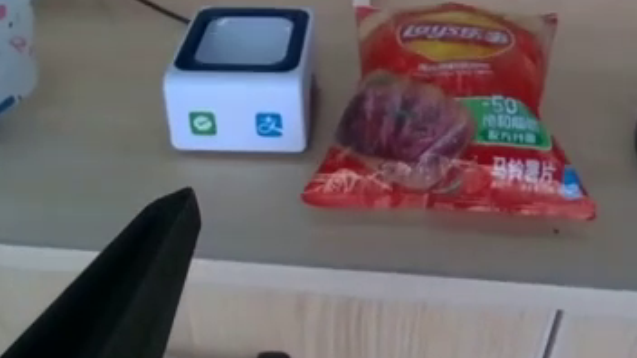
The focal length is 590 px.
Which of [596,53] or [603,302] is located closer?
[603,302]

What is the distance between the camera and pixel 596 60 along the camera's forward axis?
1.787 ft

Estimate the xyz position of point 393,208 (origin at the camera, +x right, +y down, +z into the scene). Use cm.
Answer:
(4.9, 2.0, 37.7)

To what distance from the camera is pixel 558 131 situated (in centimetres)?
44.8

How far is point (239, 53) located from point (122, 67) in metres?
0.17

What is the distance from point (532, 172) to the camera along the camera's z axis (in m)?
0.33

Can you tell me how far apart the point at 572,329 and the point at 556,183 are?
0.09 metres

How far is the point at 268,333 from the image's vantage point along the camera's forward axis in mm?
379

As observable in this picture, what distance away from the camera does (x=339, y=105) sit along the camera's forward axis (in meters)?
0.49

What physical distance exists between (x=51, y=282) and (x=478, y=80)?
0.29 meters

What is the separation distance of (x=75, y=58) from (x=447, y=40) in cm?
35.9

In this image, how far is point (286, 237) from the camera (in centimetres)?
36.1

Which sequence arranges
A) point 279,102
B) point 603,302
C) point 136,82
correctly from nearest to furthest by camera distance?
1. point 603,302
2. point 279,102
3. point 136,82

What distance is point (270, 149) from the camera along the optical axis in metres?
0.42

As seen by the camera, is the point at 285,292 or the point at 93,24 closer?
the point at 285,292

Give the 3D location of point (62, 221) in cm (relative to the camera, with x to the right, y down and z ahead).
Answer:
(-15.5, 2.7, 38.6)

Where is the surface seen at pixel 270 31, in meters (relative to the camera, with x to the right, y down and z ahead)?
(-0.033, -0.107, 0.457)

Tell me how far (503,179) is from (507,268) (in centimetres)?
5.1

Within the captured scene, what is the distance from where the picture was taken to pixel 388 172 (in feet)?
1.15

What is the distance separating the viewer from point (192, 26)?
46.7 cm

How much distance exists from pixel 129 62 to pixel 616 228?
440mm

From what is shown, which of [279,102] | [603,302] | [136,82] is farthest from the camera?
[136,82]

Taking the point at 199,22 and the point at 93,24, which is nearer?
the point at 199,22
